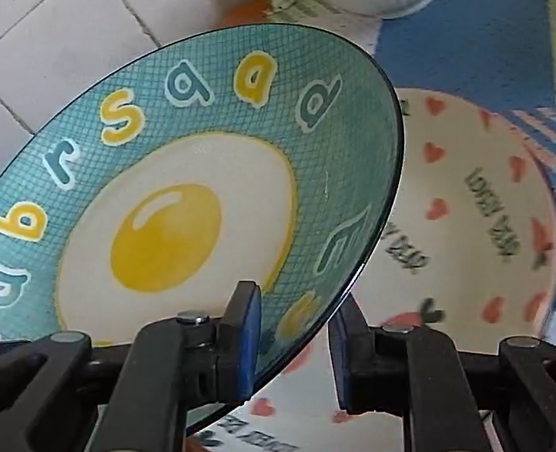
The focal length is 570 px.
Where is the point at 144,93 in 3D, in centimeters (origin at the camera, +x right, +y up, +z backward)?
(-5.8, 5.7, -23.9)

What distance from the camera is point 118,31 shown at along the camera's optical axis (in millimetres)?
500

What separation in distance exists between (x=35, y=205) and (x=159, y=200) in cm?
5.9

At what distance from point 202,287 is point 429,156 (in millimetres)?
148

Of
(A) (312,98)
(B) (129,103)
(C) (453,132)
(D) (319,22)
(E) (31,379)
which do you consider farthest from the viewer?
(D) (319,22)

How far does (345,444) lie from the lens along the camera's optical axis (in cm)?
22.3

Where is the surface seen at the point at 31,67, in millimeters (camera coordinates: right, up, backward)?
(-234, 145, -489)

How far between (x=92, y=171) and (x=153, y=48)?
0.322 meters

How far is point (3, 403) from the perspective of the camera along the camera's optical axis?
0.260 feet

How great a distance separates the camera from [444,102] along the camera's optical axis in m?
0.270

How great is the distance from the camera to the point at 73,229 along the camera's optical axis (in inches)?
9.12

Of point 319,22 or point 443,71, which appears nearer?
point 443,71

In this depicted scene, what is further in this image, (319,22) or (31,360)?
(319,22)

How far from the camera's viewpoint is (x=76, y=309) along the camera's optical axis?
0.205 meters

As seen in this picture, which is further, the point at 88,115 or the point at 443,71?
the point at 443,71

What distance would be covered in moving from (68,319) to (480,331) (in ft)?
0.525

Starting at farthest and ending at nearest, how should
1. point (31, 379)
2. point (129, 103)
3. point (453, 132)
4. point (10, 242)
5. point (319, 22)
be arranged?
point (319, 22) > point (453, 132) > point (129, 103) > point (10, 242) > point (31, 379)

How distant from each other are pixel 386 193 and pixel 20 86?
46.3 cm

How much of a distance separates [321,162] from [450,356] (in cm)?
10.5

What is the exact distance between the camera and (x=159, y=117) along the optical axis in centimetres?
23.7

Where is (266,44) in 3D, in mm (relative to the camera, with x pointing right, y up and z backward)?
(-4, 70, -213)

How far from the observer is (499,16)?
0.346 metres

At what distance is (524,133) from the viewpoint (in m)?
0.286
